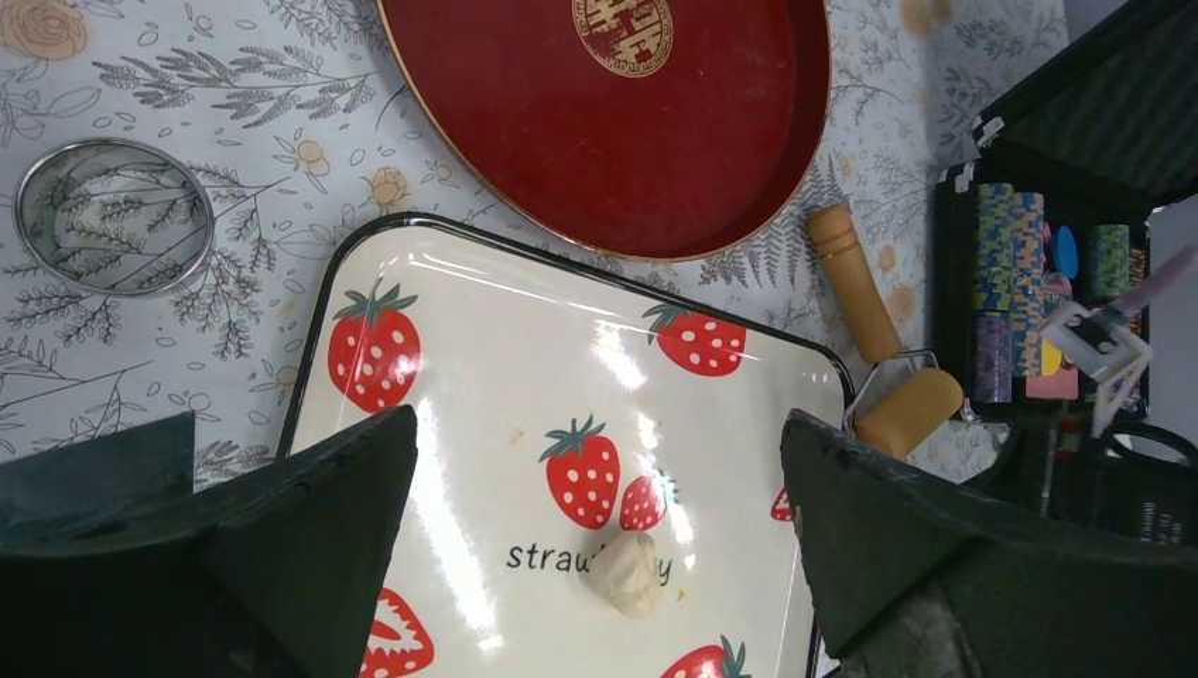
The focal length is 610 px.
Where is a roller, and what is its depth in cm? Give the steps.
Location: (829, 225)
Edges: (823, 209), (884, 360)
Size in the image = √((884 − 823)² + (360 − 209)²) = 163 px
Actual size ≈ 11.5 cm
Distance from the camera = focal length × actual size ÷ size in the image = 610 × 11.5 ÷ 163 = 43.0 cm
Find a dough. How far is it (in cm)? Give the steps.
Location: (622, 578)
Edges: (607, 548), (658, 600)
Size in the image = √((658 − 607)² + (600 − 548)²) = 73 px
Actual size ≈ 4.1 cm
Distance from the camera = focal length × actual size ÷ size in the image = 610 × 4.1 ÷ 73 = 34.3 cm
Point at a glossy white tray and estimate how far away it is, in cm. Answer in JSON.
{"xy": [543, 359], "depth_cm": 33.7}
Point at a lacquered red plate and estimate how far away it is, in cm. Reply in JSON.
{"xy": [630, 112], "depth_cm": 36.7}
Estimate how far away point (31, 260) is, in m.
0.241
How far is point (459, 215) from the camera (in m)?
0.321
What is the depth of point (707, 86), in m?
0.394
